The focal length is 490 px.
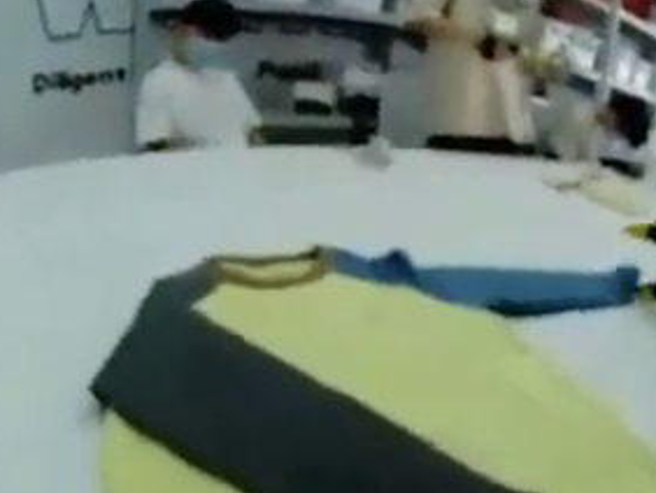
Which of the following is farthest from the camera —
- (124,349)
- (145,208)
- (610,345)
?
(145,208)

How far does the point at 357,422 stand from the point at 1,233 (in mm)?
604

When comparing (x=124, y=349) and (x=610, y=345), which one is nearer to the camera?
(x=124, y=349)

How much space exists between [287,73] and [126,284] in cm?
266.8

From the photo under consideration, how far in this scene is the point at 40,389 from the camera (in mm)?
312

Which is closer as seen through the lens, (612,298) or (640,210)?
(612,298)

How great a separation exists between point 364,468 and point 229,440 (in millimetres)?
84

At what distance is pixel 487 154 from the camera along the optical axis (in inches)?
60.59

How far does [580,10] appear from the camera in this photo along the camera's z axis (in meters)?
3.061

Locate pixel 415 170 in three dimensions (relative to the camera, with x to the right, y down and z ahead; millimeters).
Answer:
(196, -175, 1107)

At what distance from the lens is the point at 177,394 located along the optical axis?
311mm

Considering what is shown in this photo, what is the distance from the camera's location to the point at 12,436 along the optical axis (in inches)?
10.33

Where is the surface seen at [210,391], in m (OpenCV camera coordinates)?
(-0.081, 0.098, 0.321)

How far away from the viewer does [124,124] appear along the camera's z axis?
2.605 meters

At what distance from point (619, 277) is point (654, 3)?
4854 millimetres

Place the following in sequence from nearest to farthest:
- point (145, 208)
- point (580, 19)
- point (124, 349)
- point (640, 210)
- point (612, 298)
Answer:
point (124, 349) < point (612, 298) < point (145, 208) < point (640, 210) < point (580, 19)

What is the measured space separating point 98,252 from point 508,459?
1.629 feet

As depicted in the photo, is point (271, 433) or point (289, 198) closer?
point (271, 433)

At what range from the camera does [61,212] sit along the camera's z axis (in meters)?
0.700

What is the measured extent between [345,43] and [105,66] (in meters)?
1.448

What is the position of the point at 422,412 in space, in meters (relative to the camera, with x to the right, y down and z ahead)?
(0.066, 0.114, 0.324)

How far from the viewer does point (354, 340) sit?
1.335 feet

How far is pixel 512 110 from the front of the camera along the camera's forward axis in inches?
60.47
